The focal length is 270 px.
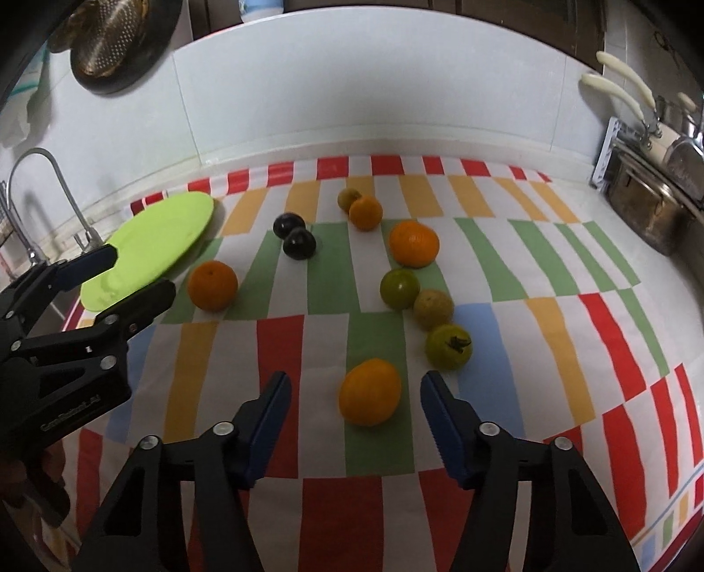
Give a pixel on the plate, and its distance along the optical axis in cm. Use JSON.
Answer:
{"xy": [154, 246], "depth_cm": 26.4}

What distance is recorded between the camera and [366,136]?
0.324m

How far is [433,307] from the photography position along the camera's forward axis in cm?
16.3

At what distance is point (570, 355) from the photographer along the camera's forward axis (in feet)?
0.501

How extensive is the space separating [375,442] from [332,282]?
0.122 metres

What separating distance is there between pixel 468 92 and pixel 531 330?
33.5 centimetres

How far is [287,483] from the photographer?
0.119 meters

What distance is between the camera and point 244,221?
279 mm

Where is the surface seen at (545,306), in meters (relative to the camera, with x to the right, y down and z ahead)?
(0.154, 0.003, 0.182)

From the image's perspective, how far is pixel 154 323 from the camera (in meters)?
0.192

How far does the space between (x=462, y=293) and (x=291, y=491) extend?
177mm

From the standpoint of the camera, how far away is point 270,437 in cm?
8.3

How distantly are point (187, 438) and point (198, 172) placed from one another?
1.202 ft

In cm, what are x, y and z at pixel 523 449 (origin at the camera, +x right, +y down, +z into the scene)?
(5.3, 4.6, 6.5)

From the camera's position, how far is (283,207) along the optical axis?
29.0 cm

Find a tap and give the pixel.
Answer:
(69,197)

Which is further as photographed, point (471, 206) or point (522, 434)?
point (471, 206)

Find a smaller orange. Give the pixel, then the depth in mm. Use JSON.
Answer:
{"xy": [369, 391], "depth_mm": 127}

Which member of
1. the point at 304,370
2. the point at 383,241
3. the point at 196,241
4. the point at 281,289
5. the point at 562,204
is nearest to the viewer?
the point at 304,370

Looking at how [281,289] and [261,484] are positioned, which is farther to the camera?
[281,289]
